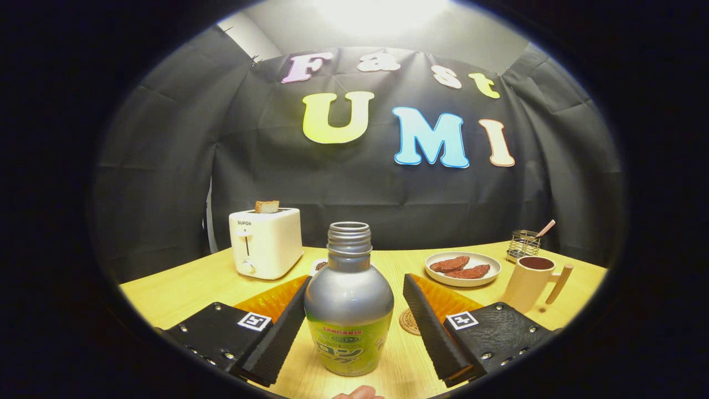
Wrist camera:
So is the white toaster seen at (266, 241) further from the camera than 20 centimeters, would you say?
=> yes
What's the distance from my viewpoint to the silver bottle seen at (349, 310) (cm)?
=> 9.2 centimeters
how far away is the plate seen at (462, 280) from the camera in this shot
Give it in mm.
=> 292 millimeters
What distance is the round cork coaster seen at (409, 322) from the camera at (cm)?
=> 20.7 centimeters
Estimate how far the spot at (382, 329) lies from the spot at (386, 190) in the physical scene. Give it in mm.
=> 600 millimeters
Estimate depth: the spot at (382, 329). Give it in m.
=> 0.102 meters
